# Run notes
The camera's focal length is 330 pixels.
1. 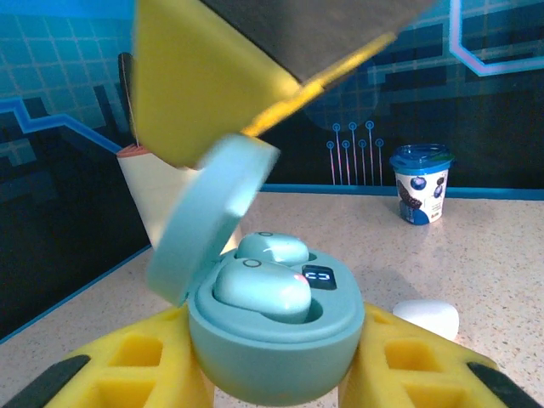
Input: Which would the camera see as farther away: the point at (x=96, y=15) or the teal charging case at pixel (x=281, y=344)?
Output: Comparing the point at (x=96, y=15) with the teal charging case at pixel (x=281, y=344), the object at greater depth is the point at (x=96, y=15).
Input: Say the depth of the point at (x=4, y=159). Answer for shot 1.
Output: The point at (x=4, y=159) is at a depth of 45.7 cm.
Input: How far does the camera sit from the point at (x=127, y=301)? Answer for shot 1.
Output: The camera's distance to the point at (x=127, y=301) comes out to 46.9 cm.
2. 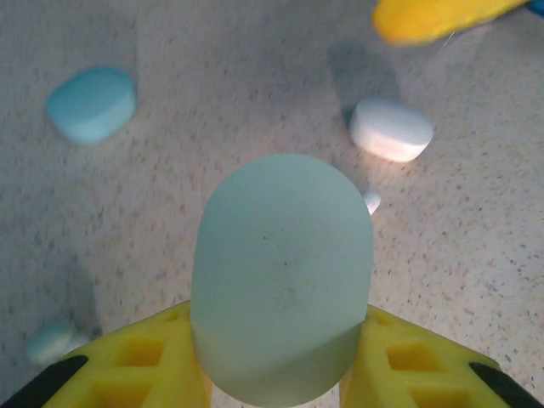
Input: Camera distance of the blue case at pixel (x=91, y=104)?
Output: The blue case at pixel (x=91, y=104) lies at roughly 20.9 cm from the camera.
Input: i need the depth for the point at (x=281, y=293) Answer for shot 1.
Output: From where the picture was taken, the point at (x=281, y=293) is about 6.7 cm away.
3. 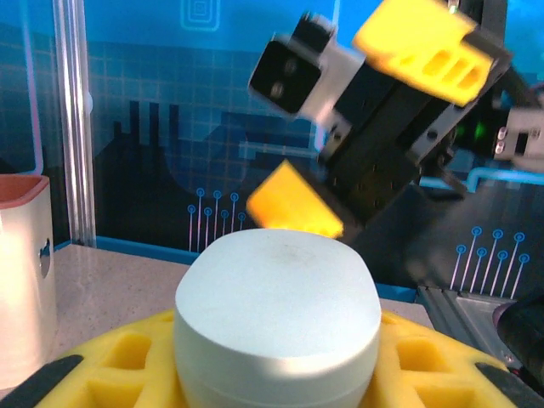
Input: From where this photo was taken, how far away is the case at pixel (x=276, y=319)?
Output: The camera is separated from the case at pixel (x=276, y=319) by 5.3 cm.
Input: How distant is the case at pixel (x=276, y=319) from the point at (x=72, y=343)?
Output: As the crow flies, the point at (x=72, y=343) to the case at pixel (x=276, y=319) is 46.8 cm.
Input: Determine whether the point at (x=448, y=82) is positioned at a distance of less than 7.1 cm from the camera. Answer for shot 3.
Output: No
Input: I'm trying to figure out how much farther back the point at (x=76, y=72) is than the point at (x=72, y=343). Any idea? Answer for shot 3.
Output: The front-to-back separation from the point at (x=72, y=343) back to the point at (x=76, y=72) is 23.2 cm.
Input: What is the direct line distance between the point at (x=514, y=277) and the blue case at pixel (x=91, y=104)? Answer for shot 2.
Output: The real-world distance between the point at (x=514, y=277) and the blue case at pixel (x=91, y=104) is approximately 29.6 cm.
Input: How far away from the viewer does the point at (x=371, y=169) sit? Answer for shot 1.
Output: The camera's distance to the point at (x=371, y=169) comes out to 72.9 cm.
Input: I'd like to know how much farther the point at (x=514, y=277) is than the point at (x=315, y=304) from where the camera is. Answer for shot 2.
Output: The front-to-back separation from the point at (x=315, y=304) back to the point at (x=514, y=277) is 14.5 cm.
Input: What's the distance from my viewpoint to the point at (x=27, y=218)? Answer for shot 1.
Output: The range from the camera to the point at (x=27, y=218) is 48.4 cm.
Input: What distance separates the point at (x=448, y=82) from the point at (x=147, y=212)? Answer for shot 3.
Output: The distance separating the point at (x=448, y=82) and the point at (x=147, y=212) is roughly 68.4 cm.
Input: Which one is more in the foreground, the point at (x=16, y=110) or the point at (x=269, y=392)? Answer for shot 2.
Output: Comparing how far the point at (x=16, y=110) and the point at (x=269, y=392) are from the camera, the nearer is the point at (x=269, y=392).
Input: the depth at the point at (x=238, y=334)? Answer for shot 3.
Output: The point at (x=238, y=334) lies at roughly 5.0 cm from the camera.
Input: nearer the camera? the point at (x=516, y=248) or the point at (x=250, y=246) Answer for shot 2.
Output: Between the point at (x=516, y=248) and the point at (x=250, y=246), the lens is nearest to the point at (x=250, y=246).
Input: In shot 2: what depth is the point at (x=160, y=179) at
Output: The point at (x=160, y=179) sits 21.7 cm from the camera.
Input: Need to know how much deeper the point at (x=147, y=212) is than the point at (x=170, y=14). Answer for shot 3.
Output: Seen from the camera, the point at (x=147, y=212) lies further off than the point at (x=170, y=14) by about 11.4 cm.
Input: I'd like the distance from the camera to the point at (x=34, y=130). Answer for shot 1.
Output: The z-distance from the camera to the point at (x=34, y=130) is 48.7 cm.
